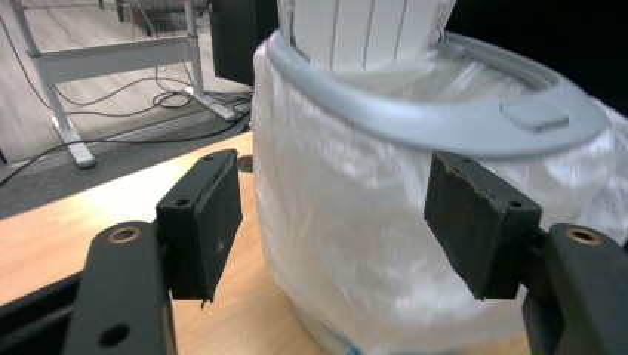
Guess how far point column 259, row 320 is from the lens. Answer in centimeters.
32 cm
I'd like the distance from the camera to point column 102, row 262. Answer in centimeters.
6 cm
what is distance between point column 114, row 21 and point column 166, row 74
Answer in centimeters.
143 cm
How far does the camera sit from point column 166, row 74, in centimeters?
225 cm
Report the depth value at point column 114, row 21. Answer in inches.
121 in
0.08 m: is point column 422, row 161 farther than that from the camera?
yes
